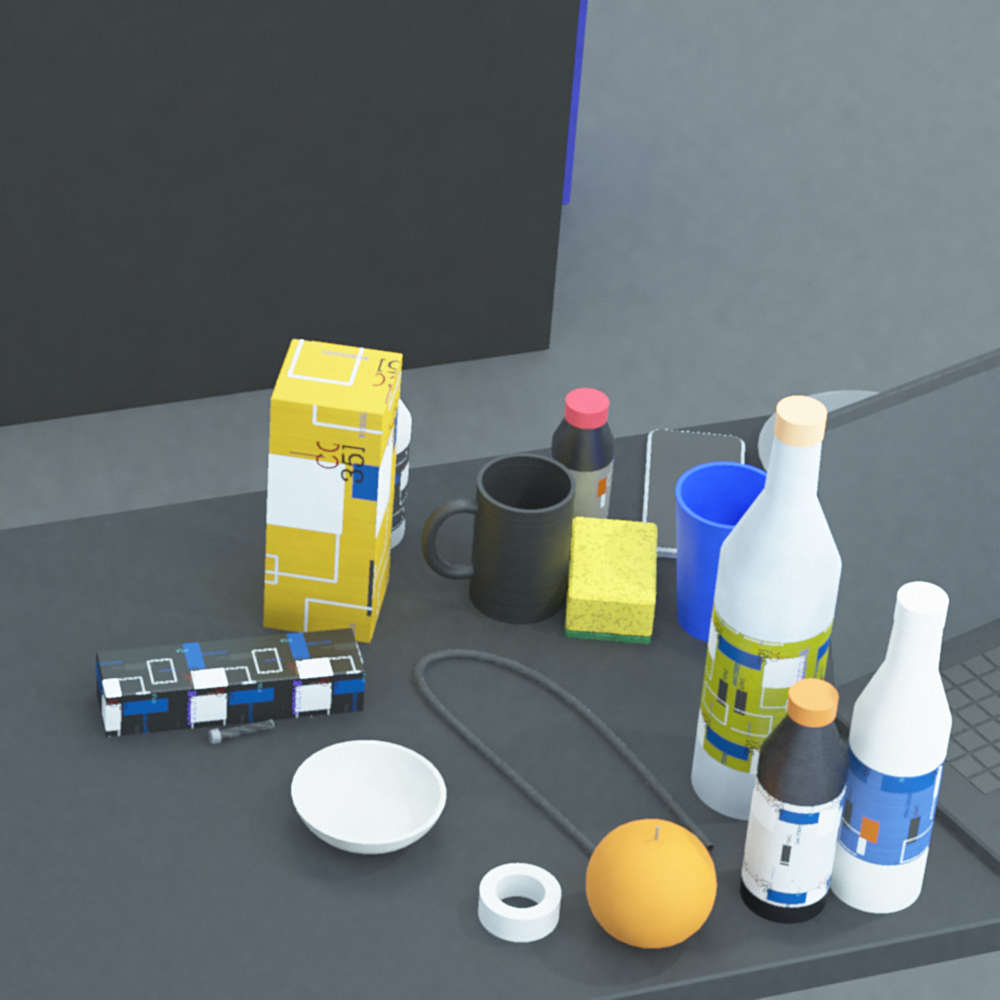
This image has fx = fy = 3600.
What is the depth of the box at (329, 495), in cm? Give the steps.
Real size ≈ 20.1 cm
Endpoints: (321, 630), (338, 345)
Size in pixels = √((338 − 321)² + (630 − 345)²) = 286 px
Distance = focal length × real size / size in pixels = 3600 × 20.1 / 286 = 253.0 cm
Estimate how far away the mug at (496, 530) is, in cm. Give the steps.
Real size ≈ 11.2 cm
Endpoints: (488, 616), (504, 455)
Size in pixels = √((504 − 488)² + (616 − 455)²) = 162 px
Distance = focal length × real size / size in pixels = 3600 × 11.2 / 162 = 248.9 cm
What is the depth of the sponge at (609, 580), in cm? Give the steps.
Real size ≈ 6.0 cm
Endpoints: (568, 577), (655, 584)
Size in pixels = √((655 − 568)² + (584 − 577)²) = 87 px
Distance = focal length × real size / size in pixels = 3600 × 6.0 / 87 = 248.3 cm
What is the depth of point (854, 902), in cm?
227.9
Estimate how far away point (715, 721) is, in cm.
230.9
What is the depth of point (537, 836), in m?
2.314
